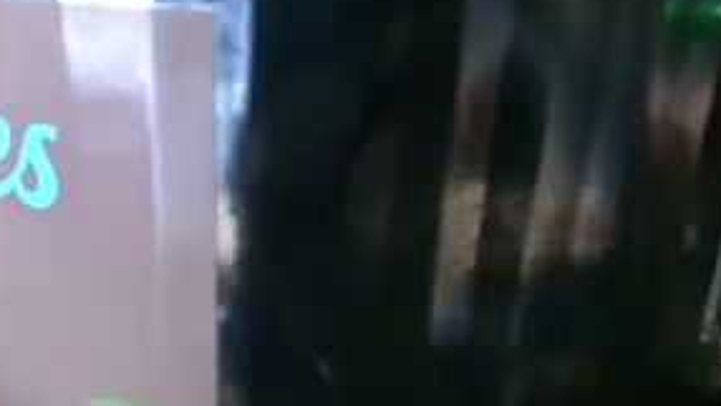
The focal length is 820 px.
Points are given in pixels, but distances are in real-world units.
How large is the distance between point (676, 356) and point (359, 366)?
0.027 meters

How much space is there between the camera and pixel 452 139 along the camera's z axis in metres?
0.053

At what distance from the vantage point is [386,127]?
2.04 inches

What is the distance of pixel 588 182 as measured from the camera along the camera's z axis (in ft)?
0.187

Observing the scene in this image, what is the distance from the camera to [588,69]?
0.178 ft

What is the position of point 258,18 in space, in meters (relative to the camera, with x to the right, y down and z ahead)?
(-0.006, -0.011, 0.049)

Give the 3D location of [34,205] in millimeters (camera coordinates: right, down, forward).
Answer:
(-23, 0, 55)

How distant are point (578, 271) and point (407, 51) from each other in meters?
0.020

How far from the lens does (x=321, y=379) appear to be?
5.7 centimetres

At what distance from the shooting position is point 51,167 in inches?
2.11

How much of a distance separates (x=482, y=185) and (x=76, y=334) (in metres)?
0.030

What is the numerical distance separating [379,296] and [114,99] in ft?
0.071

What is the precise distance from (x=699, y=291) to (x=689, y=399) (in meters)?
0.011

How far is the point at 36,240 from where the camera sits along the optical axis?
0.183ft

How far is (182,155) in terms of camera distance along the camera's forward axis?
0.052 metres

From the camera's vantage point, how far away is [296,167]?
0.171 ft

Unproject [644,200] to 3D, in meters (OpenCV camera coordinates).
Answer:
(0.019, 0.000, 0.060)

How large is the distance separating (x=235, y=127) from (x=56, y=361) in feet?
0.077
